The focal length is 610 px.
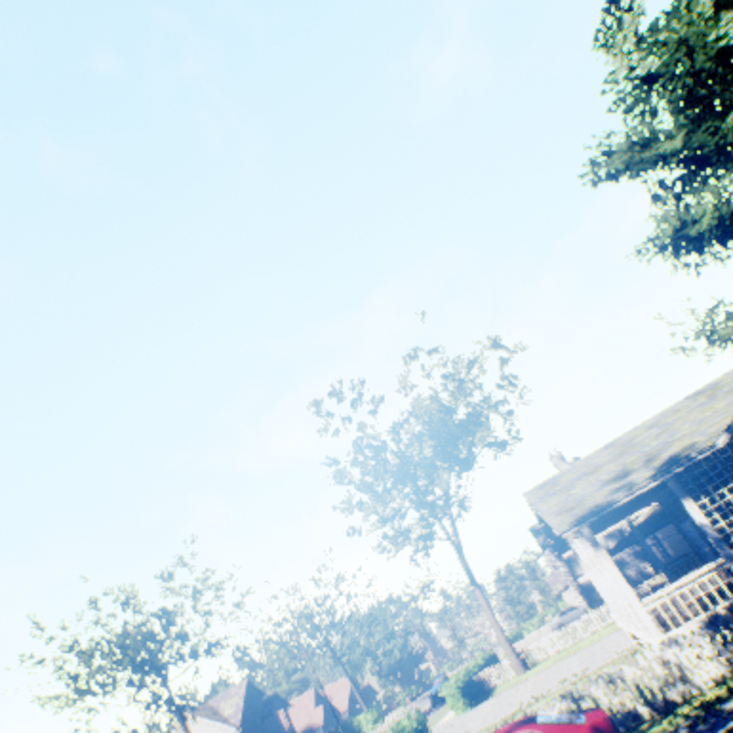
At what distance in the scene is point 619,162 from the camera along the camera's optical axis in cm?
5134

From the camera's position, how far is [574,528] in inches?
614

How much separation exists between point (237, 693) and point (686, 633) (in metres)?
61.1

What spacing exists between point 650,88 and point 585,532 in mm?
44557

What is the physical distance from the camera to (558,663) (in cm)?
3158

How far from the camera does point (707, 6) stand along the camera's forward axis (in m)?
42.0

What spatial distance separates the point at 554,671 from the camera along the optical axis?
29.3 meters

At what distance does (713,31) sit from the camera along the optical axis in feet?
138

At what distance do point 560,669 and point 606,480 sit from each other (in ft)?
54.6

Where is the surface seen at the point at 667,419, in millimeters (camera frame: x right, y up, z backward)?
(9719, -1894, -19894)

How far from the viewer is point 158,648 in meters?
42.6

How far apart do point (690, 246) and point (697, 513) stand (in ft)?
138

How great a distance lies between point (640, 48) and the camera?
141 ft

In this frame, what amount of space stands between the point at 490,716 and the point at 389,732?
6912mm

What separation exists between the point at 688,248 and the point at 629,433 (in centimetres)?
3665

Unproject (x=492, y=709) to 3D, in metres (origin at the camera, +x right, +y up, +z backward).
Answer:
(6.21, -16.95, -27.81)

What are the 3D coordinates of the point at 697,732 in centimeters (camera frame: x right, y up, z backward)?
(599, -662, -1021)

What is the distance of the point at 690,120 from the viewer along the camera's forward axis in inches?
1874
